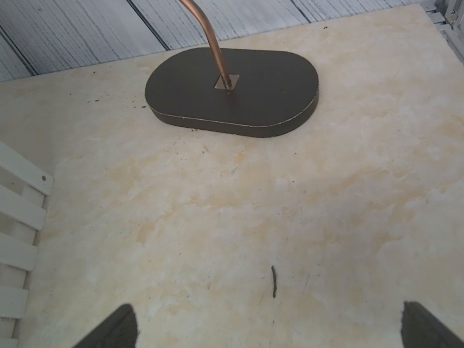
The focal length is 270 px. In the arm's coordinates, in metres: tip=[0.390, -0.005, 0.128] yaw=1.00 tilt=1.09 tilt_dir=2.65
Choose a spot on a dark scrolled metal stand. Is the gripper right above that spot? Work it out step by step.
Dark scrolled metal stand: pixel (231, 92)
Spot straight below the gripper: (296, 333)
Error right in the picture: about -0.061 m
Error up in the picture: about 0.210 m
Picture right, in the arm's axes = (cos(yaw), sin(yaw)) = (cos(1.00), sin(1.00)) = (0.540, 0.841)
Picture up, in the arm's axes = (-sin(yaw), cos(yaw)) = (-0.841, 0.540)
Move = error right * picture right + error up * picture up = -0.061 * (0.540, 0.841) + 0.210 * (-0.841, 0.540) = (-0.210, 0.062) m
Target = tip + move = (0.390, -0.005) + (-0.210, 0.062) = (0.180, 0.057) m
Length of the move = sqrt((-0.210)^2 + 0.062^2) = 0.219 m
Lined up (within 0.02 m)? 0.219 >= 0.02, so no
